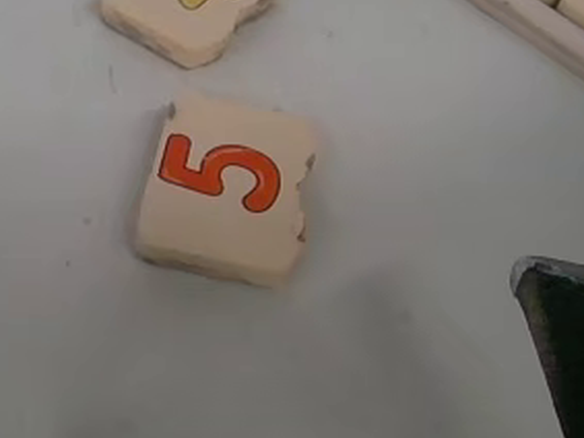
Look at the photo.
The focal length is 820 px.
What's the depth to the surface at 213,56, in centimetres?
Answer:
Close to 16.2 centimetres.
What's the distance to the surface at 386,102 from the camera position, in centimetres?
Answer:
16.5 centimetres from the camera.
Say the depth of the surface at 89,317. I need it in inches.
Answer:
Around 4.8 inches.
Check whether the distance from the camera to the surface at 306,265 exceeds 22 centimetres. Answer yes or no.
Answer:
No
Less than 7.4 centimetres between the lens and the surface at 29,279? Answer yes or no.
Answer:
No
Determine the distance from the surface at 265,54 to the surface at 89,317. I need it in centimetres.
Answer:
The distance is about 7.1 centimetres.
